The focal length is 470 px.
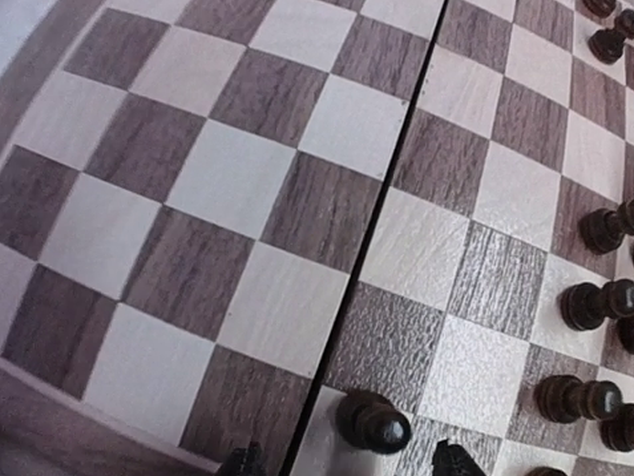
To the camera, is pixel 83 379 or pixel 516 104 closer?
pixel 83 379

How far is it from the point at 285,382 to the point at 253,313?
0.02m

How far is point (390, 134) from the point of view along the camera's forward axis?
0.14 metres

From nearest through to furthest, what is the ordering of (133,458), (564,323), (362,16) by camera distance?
1. (133,458)
2. (564,323)
3. (362,16)

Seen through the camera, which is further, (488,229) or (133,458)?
(488,229)

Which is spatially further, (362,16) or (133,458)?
(362,16)

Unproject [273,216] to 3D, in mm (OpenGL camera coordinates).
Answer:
(-13, 6, -134)

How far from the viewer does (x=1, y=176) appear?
129 millimetres

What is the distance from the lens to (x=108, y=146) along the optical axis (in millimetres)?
135

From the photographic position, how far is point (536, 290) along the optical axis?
137 mm

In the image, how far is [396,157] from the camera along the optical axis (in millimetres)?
144

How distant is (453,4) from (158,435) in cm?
18.2

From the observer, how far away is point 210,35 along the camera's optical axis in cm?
15.0

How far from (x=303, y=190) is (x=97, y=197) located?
0.06m

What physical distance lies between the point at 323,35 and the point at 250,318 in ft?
0.32

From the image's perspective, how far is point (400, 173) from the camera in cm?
14.2

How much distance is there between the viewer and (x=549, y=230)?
143 mm

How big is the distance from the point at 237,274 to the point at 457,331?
6.5 centimetres

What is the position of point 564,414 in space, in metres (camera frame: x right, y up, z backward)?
(0.072, -0.052, -0.117)

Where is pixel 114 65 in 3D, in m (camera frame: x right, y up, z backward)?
(-0.069, 0.058, -0.143)

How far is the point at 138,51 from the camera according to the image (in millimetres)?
146

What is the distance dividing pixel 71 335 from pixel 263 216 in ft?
0.22

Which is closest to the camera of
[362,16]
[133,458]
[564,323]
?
[133,458]
